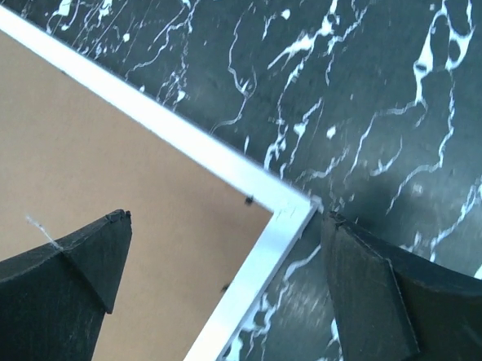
Operator: Give the straight-line distance between the white frame bar and the tool tip. (Unit: m) Use a full sentence.
Robot: The straight-line distance between the gripper tips and the white frame bar is 0.079 m.
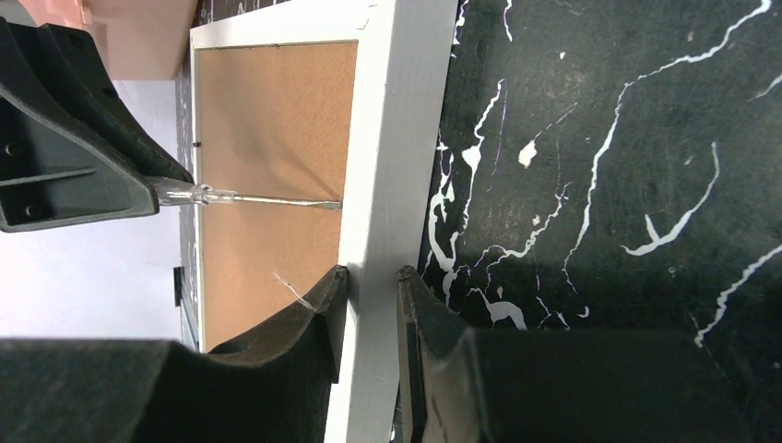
Operator: Give the straight-line distance between the screwdriver and the tool tip. (Unit: m) Use a full sentence.
Robot: The straight-line distance between the gripper tips and the screwdriver is 0.107 m.
